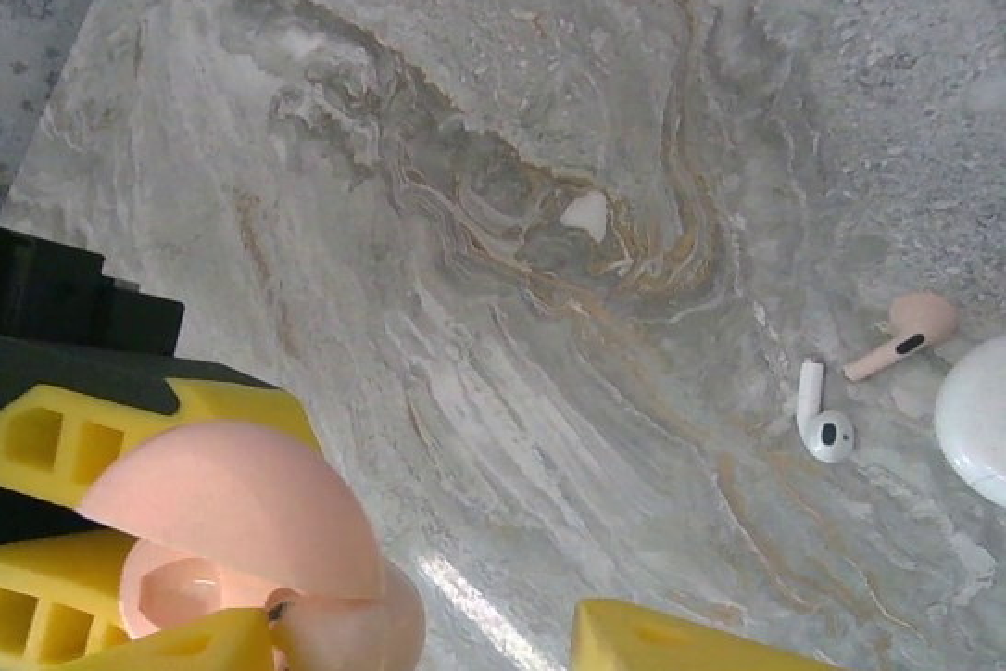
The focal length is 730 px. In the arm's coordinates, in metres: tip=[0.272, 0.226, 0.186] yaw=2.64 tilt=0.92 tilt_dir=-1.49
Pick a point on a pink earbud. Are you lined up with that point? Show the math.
Pink earbud: pixel (921, 316)
Spot straight below the gripper: (743, 596)
Error right in the picture ≈ 0.061 m
Error up in the picture ≈ 0.076 m
Picture right, in the arm's axes = (cos(yaw), sin(yaw)) = (cos(2.64), sin(2.64)) = (-0.877, 0.481)
Picture up, in the arm's axes = (-sin(yaw), cos(yaw)) = (-0.481, -0.877)
Move = error right * picture right + error up * picture up = 0.061 * (-0.877, 0.481) + 0.076 * (-0.481, -0.877) = (-0.090, -0.037) m
Goal = tip + move = (0.272, 0.226) + (-0.090, -0.037) = (0.182, 0.189) m
Length of the move = sqrt((-0.090)^2 + (-0.037)^2) = 0.097 m
Lined up (within 0.02 m)? 0.097 >= 0.02, so no
